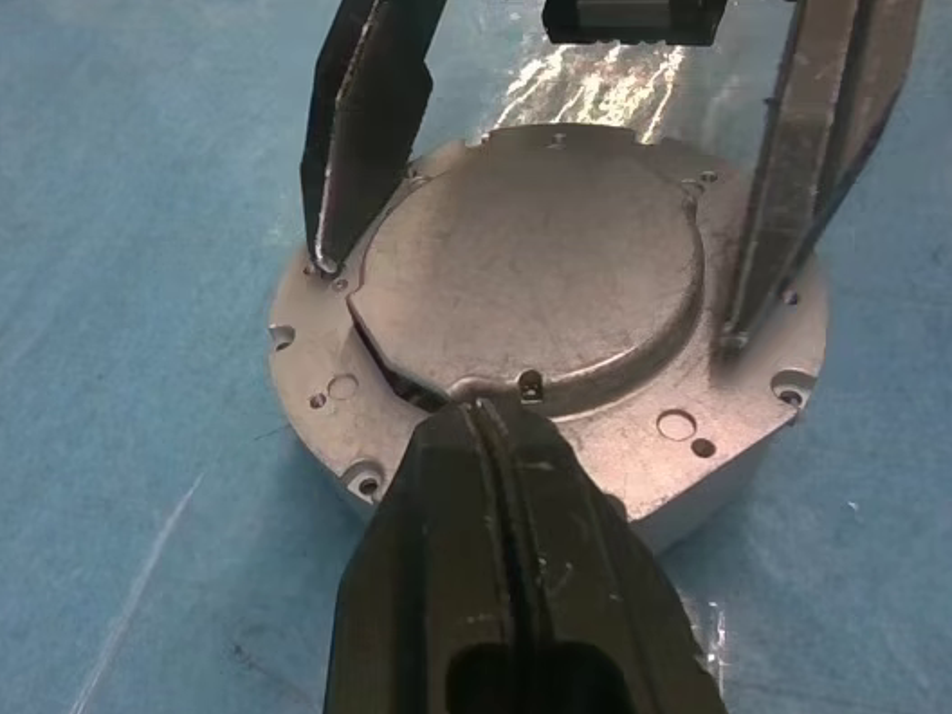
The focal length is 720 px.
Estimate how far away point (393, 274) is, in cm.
12.8
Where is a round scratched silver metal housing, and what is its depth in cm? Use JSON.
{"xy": [543, 265], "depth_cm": 12.1}
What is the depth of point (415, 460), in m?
0.080
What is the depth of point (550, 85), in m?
0.216
